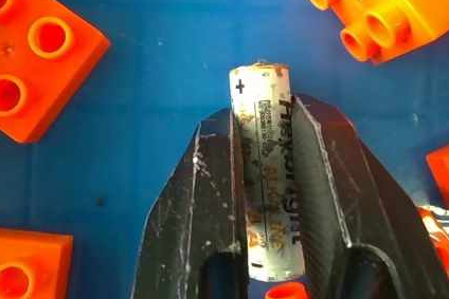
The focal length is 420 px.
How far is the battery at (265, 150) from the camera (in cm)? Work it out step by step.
Physical span ≈ 5.1 cm
Edges: (258, 62), (276, 281)
Span in pixels = √((276 - 258)² + (281 - 62)²) = 220 px
Depth = focal length × physical span / span in pixels = 420 × 5.1 / 220 = 9.7 cm
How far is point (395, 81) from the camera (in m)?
0.107
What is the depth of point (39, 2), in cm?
9.7
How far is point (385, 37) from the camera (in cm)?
9.1
